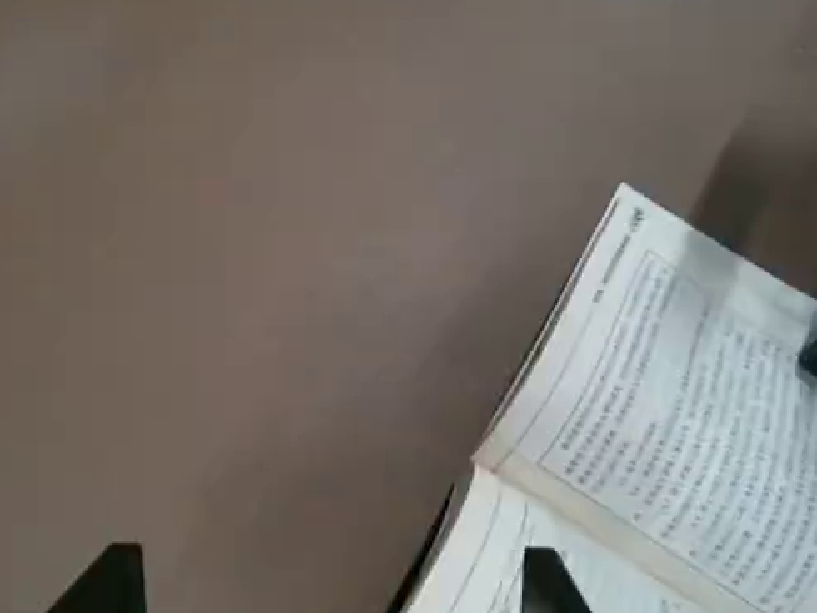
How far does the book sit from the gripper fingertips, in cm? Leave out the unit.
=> 19.2
